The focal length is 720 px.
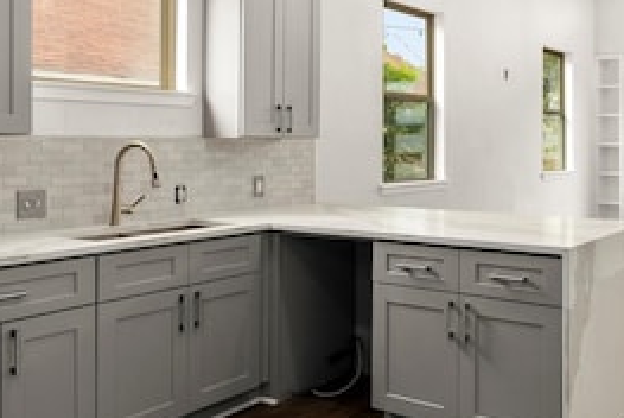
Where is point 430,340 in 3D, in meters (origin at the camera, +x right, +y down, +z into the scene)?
(0.51, 0.55, 3.08)

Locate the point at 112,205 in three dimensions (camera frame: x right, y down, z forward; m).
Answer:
(-0.91, -0.04, 3.66)

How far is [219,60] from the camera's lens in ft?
13.1

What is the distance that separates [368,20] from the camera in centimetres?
511

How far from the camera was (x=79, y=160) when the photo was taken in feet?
11.8

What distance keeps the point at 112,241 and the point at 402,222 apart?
1296 mm

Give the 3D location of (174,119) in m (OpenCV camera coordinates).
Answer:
(-0.70, -0.49, 3.98)

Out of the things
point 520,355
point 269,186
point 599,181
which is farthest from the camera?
point 599,181

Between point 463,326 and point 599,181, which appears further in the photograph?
point 599,181

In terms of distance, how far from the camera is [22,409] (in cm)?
284

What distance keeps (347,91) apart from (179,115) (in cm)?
140

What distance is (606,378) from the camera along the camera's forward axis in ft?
9.58

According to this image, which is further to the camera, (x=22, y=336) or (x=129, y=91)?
(x=129, y=91)

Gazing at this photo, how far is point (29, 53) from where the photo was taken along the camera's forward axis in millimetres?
3101

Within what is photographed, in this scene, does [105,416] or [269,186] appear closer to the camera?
[105,416]

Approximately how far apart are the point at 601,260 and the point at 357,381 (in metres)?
1.62

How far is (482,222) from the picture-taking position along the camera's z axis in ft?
11.1

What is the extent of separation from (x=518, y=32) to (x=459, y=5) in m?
1.13

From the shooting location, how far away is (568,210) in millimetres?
7782

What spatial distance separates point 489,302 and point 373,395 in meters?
0.76

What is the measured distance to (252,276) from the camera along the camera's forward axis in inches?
142

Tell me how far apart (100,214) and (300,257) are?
962 millimetres

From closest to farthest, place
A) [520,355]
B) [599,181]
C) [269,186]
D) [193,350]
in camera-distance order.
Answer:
[520,355] → [193,350] → [269,186] → [599,181]
